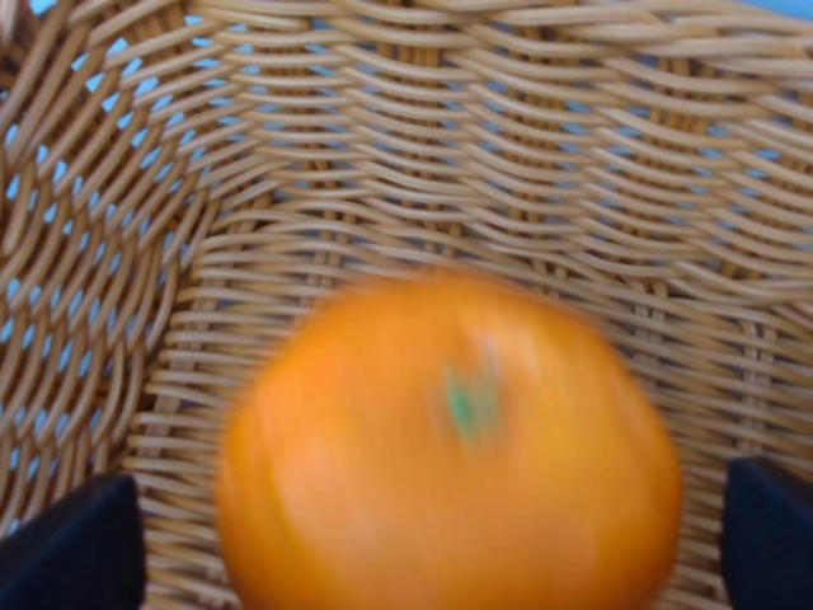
The side-to-side move that centers the gripper on the tan basket near (216, 159) is 0.05 m left.
The approach depth from the fingertips to the tan basket near (216, 159) is about 0.07 m.
According to the wrist camera, the tan basket near (216, 159) sits relative to the claw's center line at 0.04 m up.
